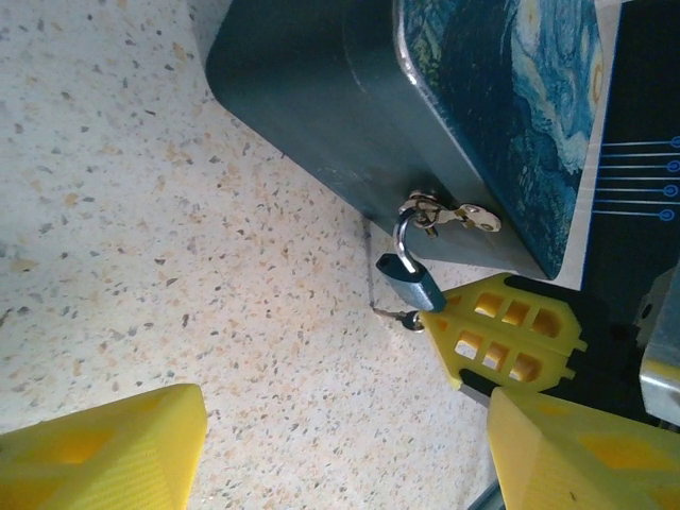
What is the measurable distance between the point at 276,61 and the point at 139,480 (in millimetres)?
97

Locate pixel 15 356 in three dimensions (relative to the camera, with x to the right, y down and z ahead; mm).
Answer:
(-81, 25, 102)

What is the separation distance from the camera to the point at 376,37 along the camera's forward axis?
0.085 metres

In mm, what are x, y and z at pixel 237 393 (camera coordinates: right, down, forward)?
(-39, 52, 156)

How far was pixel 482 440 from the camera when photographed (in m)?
0.370

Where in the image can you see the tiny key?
(396,317)

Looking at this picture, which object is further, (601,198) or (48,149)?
(601,198)

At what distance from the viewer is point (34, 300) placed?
0.339 ft

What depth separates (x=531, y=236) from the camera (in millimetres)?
162

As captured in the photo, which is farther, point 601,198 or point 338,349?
point 601,198

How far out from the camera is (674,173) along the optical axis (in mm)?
613

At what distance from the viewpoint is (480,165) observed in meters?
0.119

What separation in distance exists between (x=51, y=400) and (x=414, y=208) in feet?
0.414

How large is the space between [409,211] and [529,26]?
0.236ft

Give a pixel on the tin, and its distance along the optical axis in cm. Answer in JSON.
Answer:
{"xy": [318, 116], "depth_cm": 11.9}

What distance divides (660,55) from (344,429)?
2.500 feet

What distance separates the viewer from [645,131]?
2.101 ft

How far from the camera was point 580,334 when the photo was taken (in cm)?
15.0

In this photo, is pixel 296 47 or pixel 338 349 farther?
pixel 338 349
